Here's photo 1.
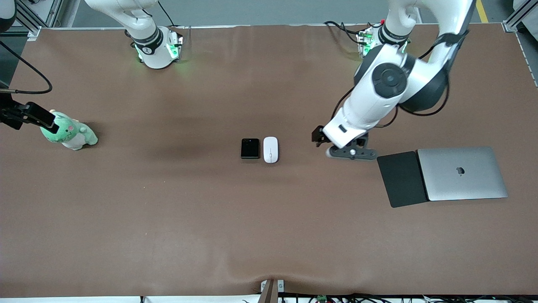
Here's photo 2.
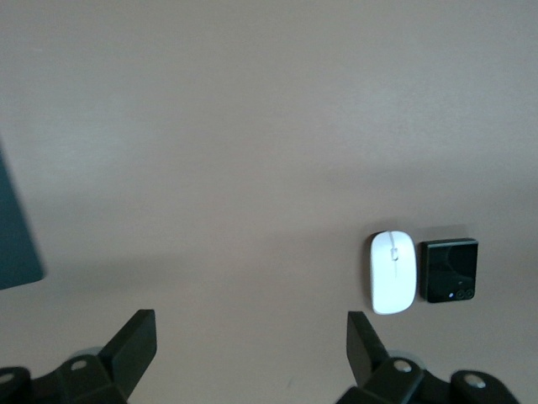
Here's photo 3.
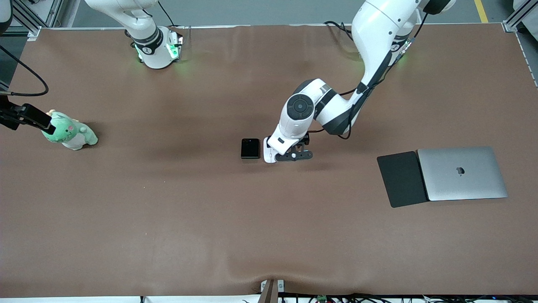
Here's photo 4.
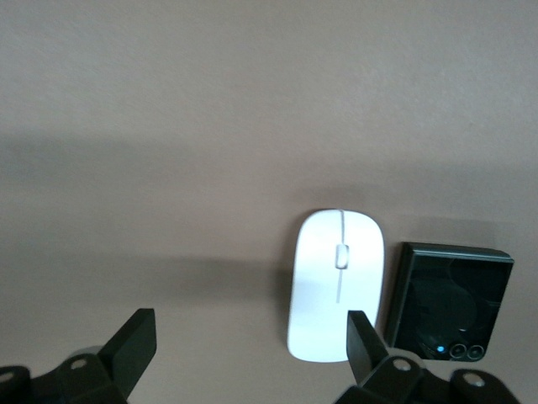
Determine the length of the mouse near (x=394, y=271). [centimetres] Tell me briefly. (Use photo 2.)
Around 11.0 cm long.
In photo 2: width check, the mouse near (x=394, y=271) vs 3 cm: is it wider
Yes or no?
Yes.
